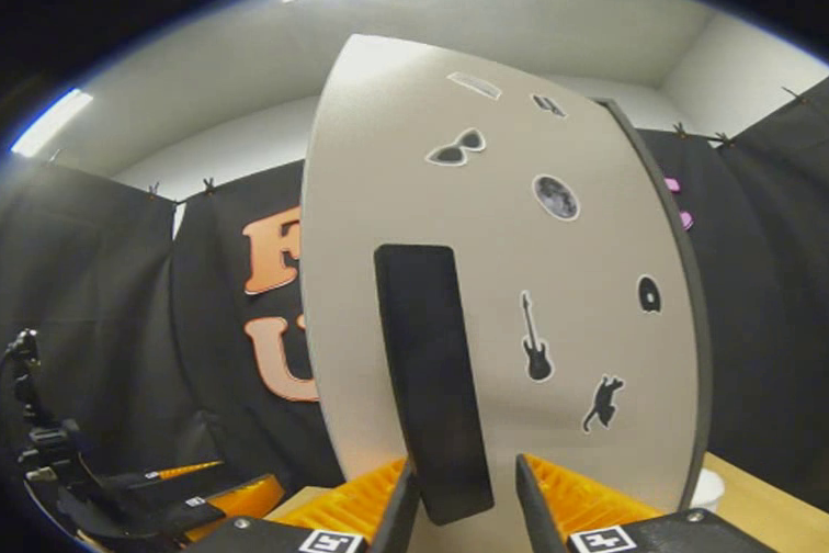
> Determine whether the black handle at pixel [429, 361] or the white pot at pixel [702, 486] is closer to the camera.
Should be the black handle.
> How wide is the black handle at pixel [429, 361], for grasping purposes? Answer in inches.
roughly 1.1 in
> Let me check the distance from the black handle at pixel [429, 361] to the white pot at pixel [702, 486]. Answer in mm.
It comes to 342 mm.
